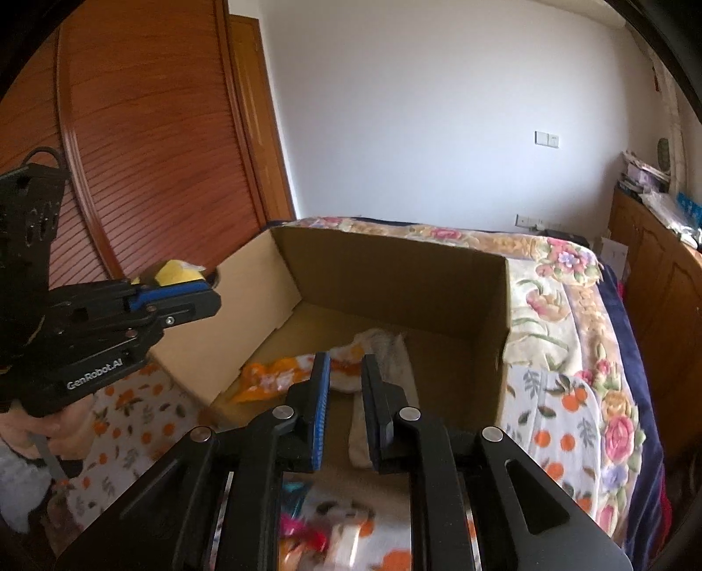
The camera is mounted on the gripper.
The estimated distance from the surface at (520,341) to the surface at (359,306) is 50.0 cm.
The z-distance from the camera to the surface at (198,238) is 87.0 cm.
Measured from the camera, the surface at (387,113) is 150.6 cm away.
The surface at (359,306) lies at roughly 36.2 cm from the camera.
